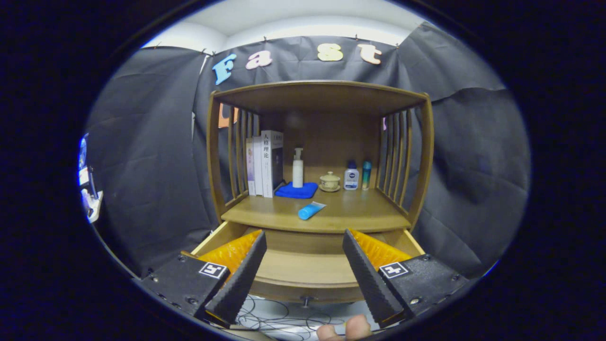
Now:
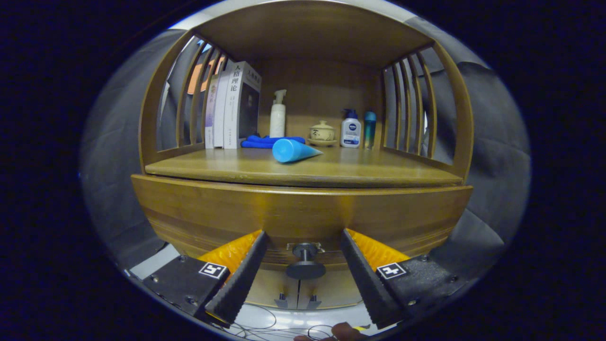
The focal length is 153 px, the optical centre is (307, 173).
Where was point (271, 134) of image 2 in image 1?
[294, 184]
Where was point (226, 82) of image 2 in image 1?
[259, 148]
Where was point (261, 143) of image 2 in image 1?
[288, 194]
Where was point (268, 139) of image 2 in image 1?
[292, 190]
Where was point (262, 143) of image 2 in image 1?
[289, 194]
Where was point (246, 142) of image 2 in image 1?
[278, 192]
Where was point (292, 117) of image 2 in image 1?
[308, 167]
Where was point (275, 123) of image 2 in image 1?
[296, 175]
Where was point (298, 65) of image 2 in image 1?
[310, 121]
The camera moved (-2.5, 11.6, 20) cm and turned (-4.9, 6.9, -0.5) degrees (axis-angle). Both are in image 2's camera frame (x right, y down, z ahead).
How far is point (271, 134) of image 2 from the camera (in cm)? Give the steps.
In image 1: (294, 184)
Lens distortion: too large to triangulate
Depth by eye: about 41.8 cm
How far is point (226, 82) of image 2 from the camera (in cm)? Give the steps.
In image 1: (259, 148)
Lens distortion: too large to triangulate
Depth by eye: about 26.2 cm
